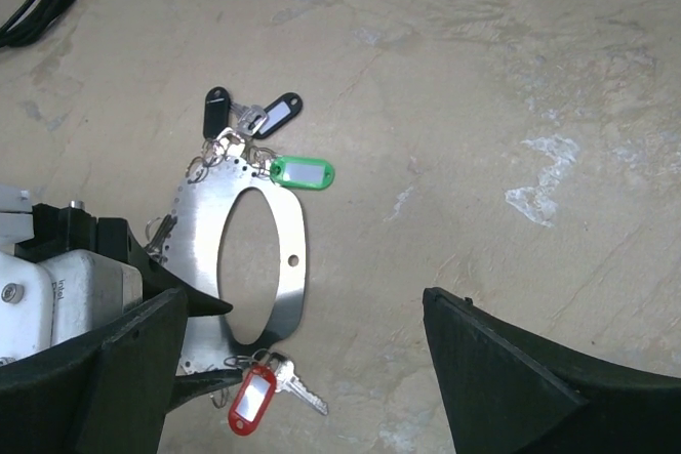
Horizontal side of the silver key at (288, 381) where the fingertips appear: right
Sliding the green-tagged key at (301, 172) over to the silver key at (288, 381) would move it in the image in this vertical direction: down.
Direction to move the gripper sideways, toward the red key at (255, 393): left.
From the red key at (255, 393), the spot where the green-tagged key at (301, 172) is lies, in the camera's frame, 0.03 m right, 0.15 m up and 0.03 m forward.
